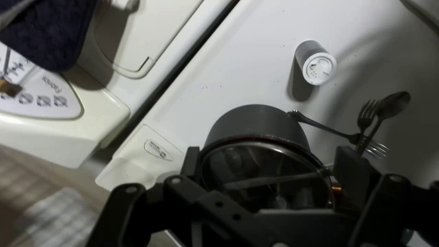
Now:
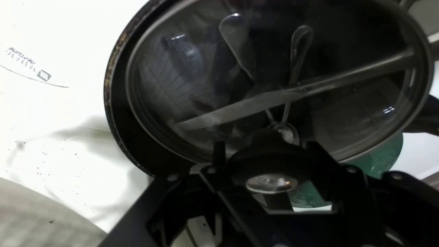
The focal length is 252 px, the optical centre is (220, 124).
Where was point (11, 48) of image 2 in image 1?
[151, 142]
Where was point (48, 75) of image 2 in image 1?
[164, 154]
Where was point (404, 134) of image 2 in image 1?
hidden
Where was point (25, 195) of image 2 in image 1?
hidden
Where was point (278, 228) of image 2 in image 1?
on the gripper
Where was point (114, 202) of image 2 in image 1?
hidden
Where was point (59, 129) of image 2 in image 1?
hidden
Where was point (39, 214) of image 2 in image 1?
hidden
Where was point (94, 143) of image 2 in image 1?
hidden
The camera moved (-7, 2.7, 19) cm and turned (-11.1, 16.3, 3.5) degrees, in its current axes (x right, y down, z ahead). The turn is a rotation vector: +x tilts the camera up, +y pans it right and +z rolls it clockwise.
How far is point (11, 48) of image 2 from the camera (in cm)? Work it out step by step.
Match in image 1: (151, 142)
Lens distortion: small
Corrected for the turn = (151, 142) rotated by (11.1, -16.3, -3.5) degrees = (64, 99)
Parallax in x = 64 - 11 = 53 px
Pixels from centre = 64 - 220 = -156 px
Depth = (focal length × move right - pixels from centre × move ahead) / parallax = (252 × (-7) - (-156) × 19) / 53 = (-1764 - (-2964)) / 53 = 1200 / 53 = 22.6 cm
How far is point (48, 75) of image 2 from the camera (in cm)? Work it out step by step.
Match in image 1: (164, 154)
Lens distortion: small
Corrected for the turn = (164, 154) rotated by (11.1, -16.3, -3.5) degrees = (82, 111)
Parallax in y = 111 - 75 = 36 px
Pixels from centre = 111 - 124 = -13 px
Depth = (focal length × move down - pixels from centre × move ahead) / parallax = (252 × 2.7 - (-13) × 19) / 36 = (680.4 - (-247)) / 36 = 927.4 / 36 = 25.8 cm
